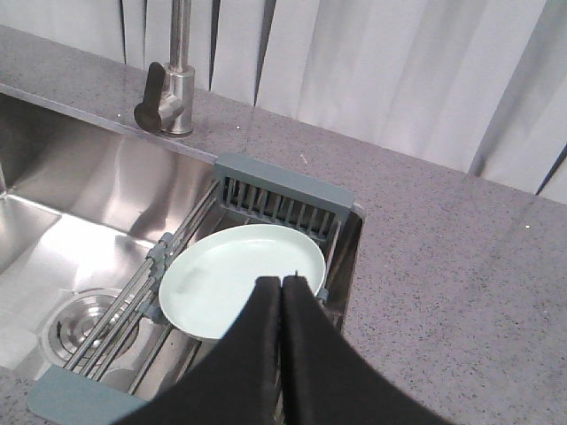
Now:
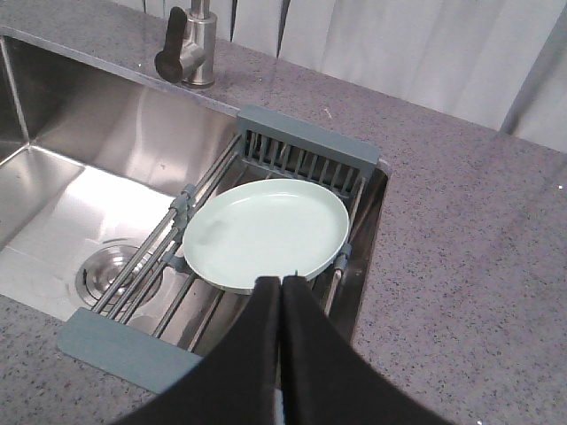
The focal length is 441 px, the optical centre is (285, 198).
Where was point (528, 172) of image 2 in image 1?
[496, 213]
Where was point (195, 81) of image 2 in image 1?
[174, 131]
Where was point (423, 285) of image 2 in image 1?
[398, 329]
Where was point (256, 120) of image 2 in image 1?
[234, 167]
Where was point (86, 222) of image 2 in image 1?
[61, 272]
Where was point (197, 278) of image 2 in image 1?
[173, 329]
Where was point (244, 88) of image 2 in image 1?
[222, 136]
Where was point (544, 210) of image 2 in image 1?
[513, 250]
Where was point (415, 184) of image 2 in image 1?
[388, 227]
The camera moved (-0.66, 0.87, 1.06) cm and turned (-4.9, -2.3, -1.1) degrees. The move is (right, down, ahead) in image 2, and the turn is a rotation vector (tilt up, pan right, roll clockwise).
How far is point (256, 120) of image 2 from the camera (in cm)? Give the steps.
In image 1: (234, 167)
Lens distortion: small
Without the rotation = (234, 167) rotated by (4.9, 2.3, 1.1) degrees = (252, 128)
Parallax in y = 128 - 120 = 8 px, too small to triangulate
Depth by eye ≈ 57.5 cm
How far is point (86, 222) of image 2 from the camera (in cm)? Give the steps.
In image 1: (61, 272)
Lens distortion: small
Without the rotation = (61, 272) rotated by (4.9, 2.3, 1.1) degrees = (84, 229)
Parallax in y = 229 - 222 = 7 px, too small to triangulate
Depth by eye ≈ 64.4 cm
